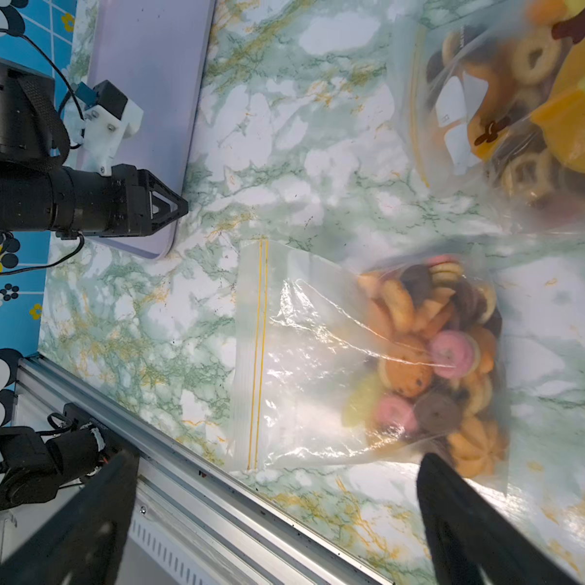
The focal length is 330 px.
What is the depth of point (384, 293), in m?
0.267
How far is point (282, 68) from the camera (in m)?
0.352
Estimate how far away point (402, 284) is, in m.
0.257
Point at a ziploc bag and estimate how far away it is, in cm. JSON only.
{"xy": [370, 372], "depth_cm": 29.1}
